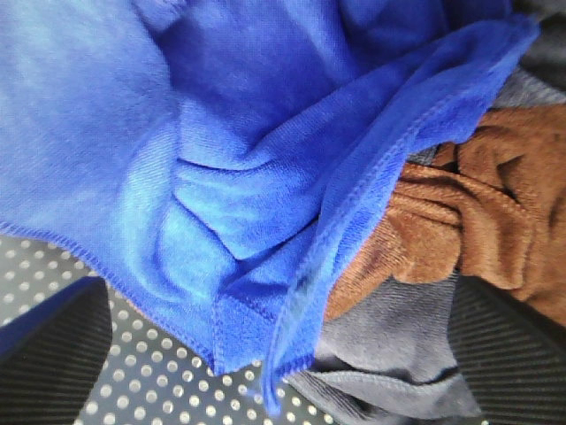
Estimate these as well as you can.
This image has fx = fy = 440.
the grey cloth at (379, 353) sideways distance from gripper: Right 2.0 in.
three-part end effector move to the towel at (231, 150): Left 0.8 in, up 1.0 in and forward 3.0 in.
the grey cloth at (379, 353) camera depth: 8.6 in.
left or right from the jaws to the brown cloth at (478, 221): Right.
